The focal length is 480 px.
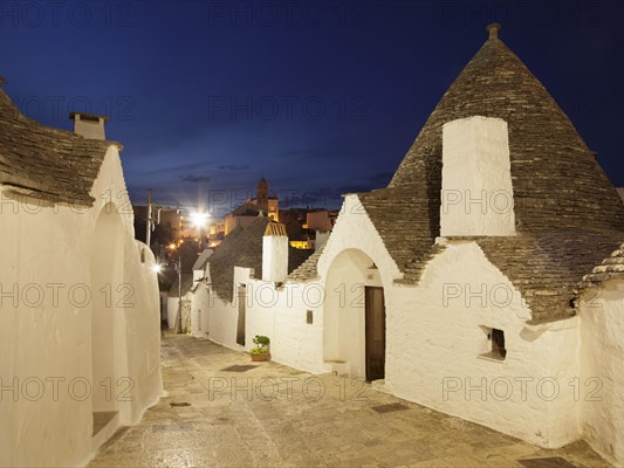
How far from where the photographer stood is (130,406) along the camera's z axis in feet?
27.0

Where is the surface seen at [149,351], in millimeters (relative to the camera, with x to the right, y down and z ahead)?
(-3276, 2373, 9752)

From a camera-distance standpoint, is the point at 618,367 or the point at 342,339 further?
the point at 342,339

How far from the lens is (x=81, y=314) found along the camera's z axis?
656cm

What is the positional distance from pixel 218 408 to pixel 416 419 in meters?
3.80

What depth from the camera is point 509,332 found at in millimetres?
7843

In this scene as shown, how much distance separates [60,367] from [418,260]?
6.92 m

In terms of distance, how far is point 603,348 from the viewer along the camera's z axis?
707 centimetres

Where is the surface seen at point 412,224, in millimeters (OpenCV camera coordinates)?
(2409, -237, 11407)

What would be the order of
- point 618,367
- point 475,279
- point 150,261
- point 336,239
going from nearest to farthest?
point 618,367
point 475,279
point 150,261
point 336,239

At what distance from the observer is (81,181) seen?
6947 mm

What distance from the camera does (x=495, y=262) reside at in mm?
8240

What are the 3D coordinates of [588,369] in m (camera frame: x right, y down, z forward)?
(4.31, 2.11, 7.38)

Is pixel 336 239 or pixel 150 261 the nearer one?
pixel 150 261

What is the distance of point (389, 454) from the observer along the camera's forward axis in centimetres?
710

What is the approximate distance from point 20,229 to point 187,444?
416 cm

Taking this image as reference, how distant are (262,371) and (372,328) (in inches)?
135

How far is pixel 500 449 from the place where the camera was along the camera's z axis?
23.8ft

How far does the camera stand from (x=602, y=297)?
23.3ft

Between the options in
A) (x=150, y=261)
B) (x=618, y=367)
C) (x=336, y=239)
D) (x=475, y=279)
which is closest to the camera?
(x=618, y=367)

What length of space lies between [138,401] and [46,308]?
12.2 ft

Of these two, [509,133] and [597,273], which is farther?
[509,133]

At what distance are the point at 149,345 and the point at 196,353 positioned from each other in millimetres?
8478
